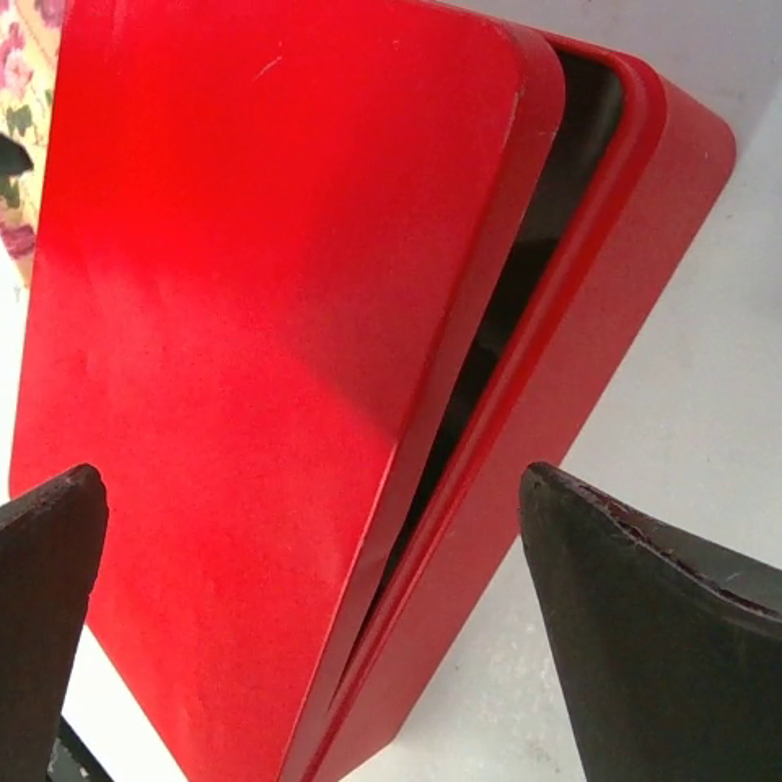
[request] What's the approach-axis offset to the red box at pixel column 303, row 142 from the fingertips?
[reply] 6.1 centimeters along the approach axis.
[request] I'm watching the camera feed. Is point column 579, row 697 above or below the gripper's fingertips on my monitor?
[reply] Point column 579, row 697 appears below the gripper's fingertips in the picture.
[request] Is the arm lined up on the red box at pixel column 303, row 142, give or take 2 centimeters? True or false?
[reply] false
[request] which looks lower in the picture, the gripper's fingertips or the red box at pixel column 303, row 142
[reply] In the picture, the gripper's fingertips appear lower than the red box at pixel column 303, row 142.
